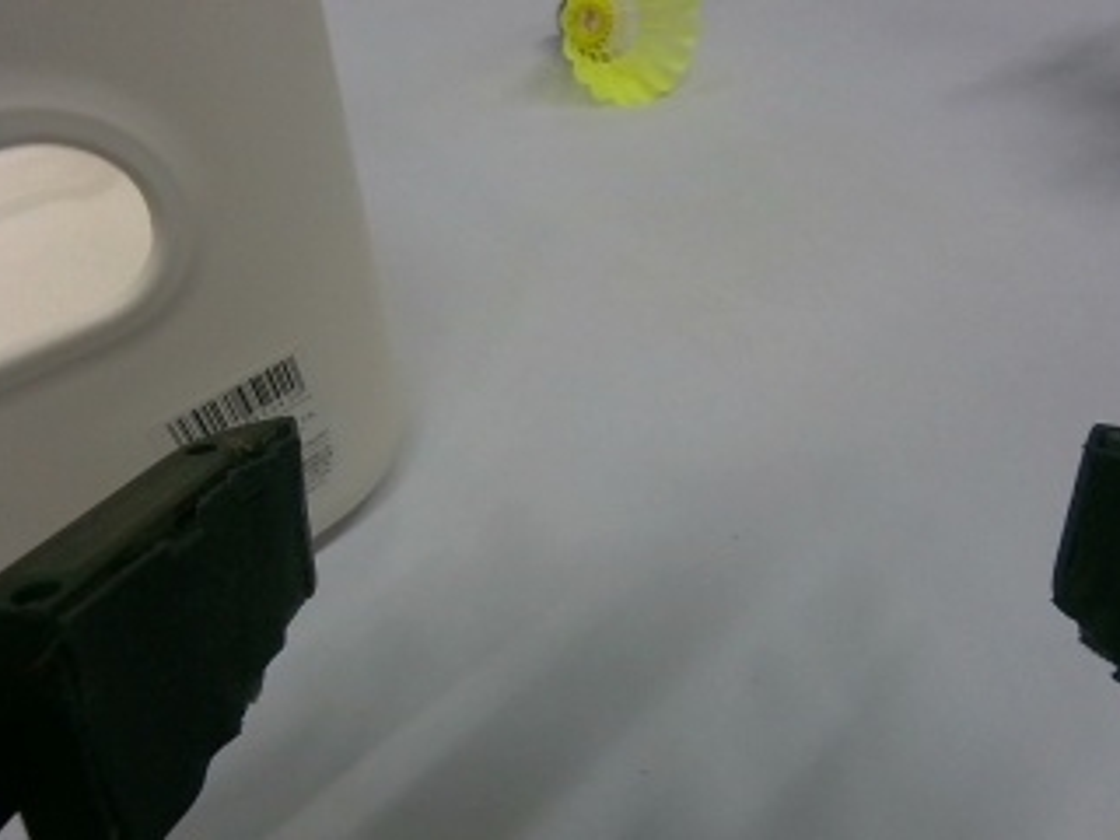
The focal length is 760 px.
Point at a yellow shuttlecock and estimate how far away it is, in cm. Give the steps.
Location: (624, 36)
Edge pixels: (565, 52), (691, 52)
Apparent size = 691 - 565 = 126 px
Physical size ≈ 5.8 cm
Distance = focal length · physical size / apparent size = 760 · 5.8 / 126 = 35.0 cm
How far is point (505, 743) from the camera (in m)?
0.159
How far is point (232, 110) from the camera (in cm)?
11.6
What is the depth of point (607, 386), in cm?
22.8
